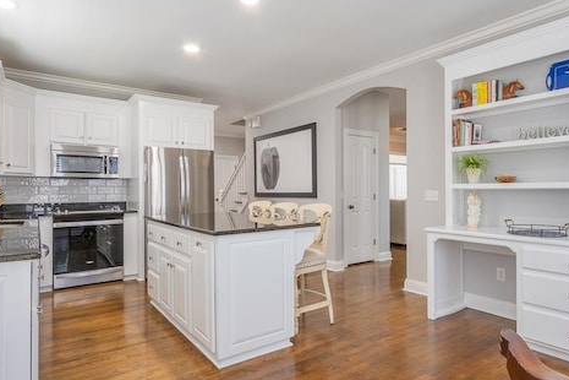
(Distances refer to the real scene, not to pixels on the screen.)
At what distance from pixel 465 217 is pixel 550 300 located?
111 centimetres

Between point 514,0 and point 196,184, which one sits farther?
point 196,184

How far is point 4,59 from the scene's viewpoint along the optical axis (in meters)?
4.34

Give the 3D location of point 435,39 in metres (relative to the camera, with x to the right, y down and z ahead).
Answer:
(1.49, -1.48, 3.66)

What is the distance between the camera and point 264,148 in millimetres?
6653

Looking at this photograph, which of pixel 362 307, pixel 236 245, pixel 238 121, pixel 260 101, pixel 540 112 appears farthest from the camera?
pixel 238 121

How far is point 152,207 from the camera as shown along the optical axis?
4945mm

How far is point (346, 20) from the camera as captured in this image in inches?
129

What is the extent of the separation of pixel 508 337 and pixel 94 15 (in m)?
3.68

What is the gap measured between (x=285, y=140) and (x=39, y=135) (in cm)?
331

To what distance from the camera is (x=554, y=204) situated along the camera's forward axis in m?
2.99

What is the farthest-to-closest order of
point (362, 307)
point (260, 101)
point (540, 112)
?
1. point (260, 101)
2. point (362, 307)
3. point (540, 112)

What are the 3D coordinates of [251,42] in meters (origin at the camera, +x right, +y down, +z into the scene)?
(-0.32, -1.48, 3.80)

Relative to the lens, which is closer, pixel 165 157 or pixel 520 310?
pixel 520 310

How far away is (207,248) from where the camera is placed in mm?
2532

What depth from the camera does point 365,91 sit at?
15.9 ft

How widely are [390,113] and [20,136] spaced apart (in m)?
5.89

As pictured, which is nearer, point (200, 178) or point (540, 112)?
point (540, 112)

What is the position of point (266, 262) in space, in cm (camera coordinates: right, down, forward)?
(-12, 51, 265)

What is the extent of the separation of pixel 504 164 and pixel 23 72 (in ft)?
17.9

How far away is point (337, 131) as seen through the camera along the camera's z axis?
17.2ft

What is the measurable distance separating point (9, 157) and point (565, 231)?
5430 mm

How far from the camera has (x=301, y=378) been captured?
231 cm
